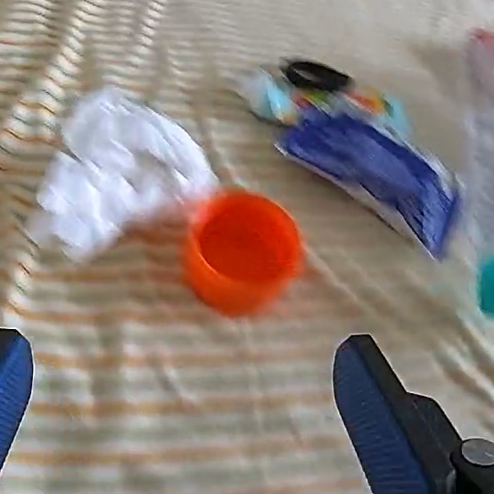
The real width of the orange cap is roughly 1.9 inches.
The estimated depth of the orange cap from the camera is 8.8 inches.
